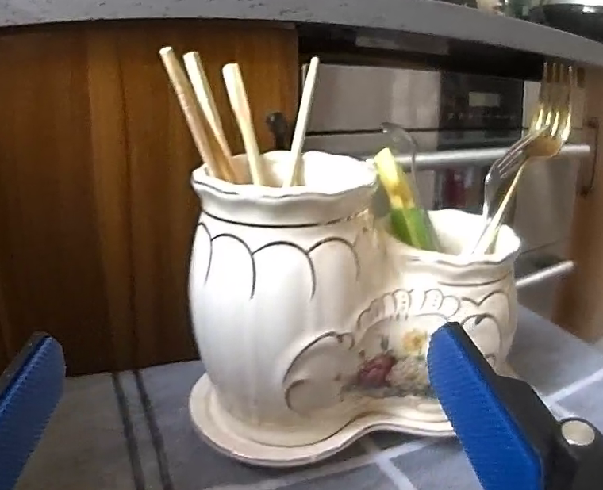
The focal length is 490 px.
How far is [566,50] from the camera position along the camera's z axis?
0.669 metres

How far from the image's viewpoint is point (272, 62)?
474 mm

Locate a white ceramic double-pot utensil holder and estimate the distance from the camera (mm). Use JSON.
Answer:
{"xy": [311, 304], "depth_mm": 199}

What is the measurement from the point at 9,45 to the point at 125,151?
151mm

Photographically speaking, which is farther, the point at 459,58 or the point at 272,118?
the point at 459,58

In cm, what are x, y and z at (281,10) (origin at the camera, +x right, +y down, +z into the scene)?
(-1.6, -22.4, 43.2)

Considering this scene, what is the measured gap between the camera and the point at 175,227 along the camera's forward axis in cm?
48.0

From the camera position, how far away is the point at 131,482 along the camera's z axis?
0.221 metres

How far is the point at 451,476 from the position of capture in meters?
0.238

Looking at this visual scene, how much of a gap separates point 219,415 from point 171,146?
28.7cm

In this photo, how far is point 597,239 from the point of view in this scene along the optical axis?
916mm

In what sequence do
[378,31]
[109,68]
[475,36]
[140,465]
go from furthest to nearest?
1. [475,36]
2. [378,31]
3. [109,68]
4. [140,465]

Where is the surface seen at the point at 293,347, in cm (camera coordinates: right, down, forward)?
(-0.3, 4.3, 20.3)

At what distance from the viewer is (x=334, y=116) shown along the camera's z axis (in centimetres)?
53.0

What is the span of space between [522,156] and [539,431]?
226 mm

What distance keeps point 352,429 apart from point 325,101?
37.3 centimetres

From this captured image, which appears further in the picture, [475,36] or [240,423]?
[475,36]

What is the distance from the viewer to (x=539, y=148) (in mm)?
261
